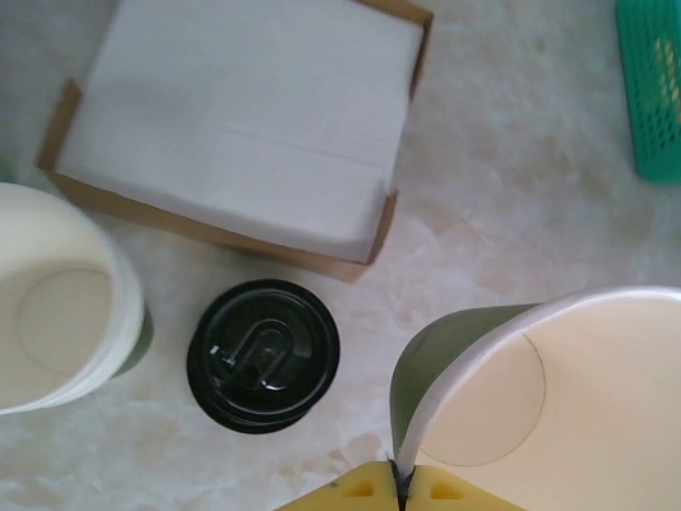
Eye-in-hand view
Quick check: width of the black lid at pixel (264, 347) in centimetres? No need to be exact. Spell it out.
Ten centimetres.
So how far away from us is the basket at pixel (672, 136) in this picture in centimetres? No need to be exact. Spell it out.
Forty-two centimetres.
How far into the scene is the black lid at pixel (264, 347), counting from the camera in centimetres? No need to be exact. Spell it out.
Thirty-three centimetres.
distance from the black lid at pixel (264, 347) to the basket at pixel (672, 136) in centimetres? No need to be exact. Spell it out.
Thirty-eight centimetres.
